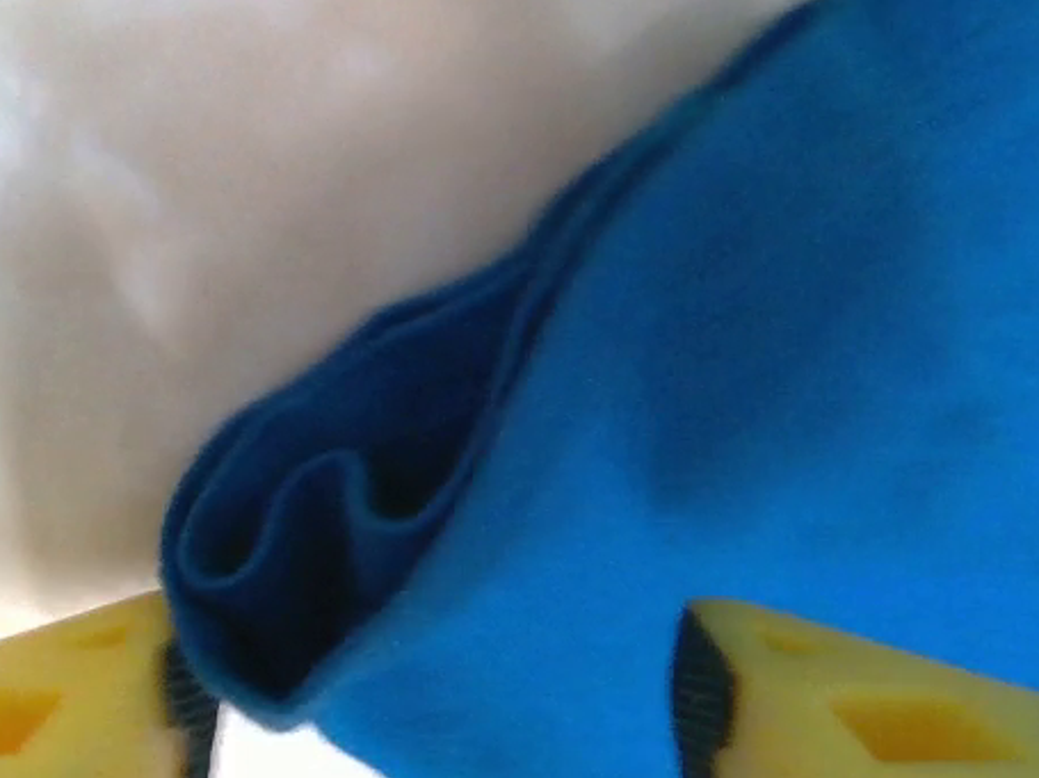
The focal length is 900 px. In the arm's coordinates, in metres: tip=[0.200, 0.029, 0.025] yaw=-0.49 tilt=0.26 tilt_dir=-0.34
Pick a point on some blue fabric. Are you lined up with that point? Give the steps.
Blue fabric: at (832, 359)
Where the gripper would land: (439, 616)
Error right in the image ≈ 0.047 m
Error up in the image ≈ 0.023 m
Image right, in the arm's axes = (cos(yaw), sin(yaw)) = (cos(-0.49), sin(-0.49)) = (0.882, -0.471)
Image up, in the arm's axes = (-sin(yaw), cos(yaw)) = (0.471, 0.882)
Move = error right · image right + error up · image up = 0.047 · (0.882, -0.471) + 0.023 · (0.471, 0.882) = (0.052, -0.002) m
Goal = tip + move = (0.200, 0.029) + (0.052, -0.002) = (0.252, 0.027) m
Distance to move = √(0.052² + (-0.002)²) = 0.052 m
Lined up (within 0.02 m)? 0.052 ≥ 0.02, so no
